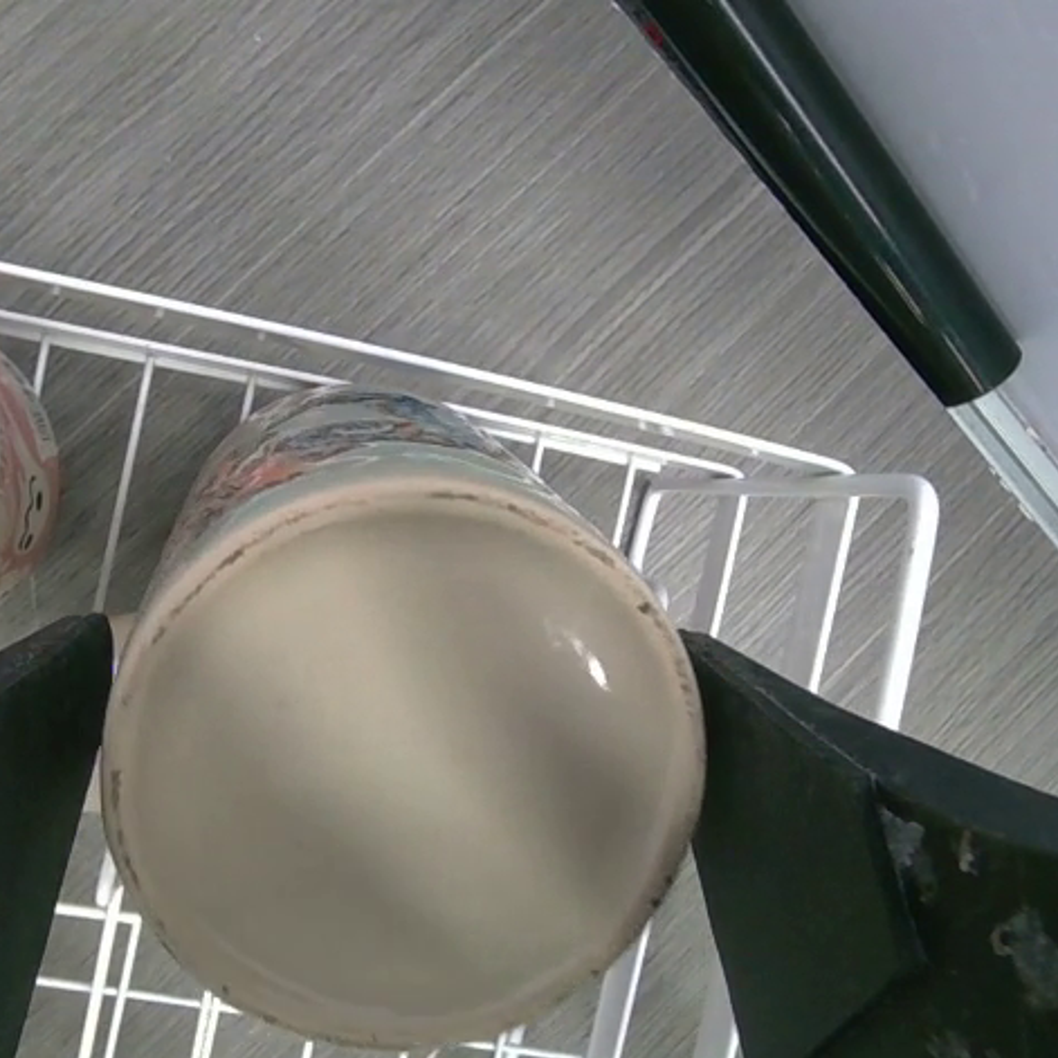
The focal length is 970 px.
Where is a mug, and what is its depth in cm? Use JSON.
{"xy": [403, 735], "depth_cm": 11.6}
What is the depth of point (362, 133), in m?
0.30
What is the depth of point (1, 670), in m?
0.12
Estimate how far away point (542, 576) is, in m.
0.11
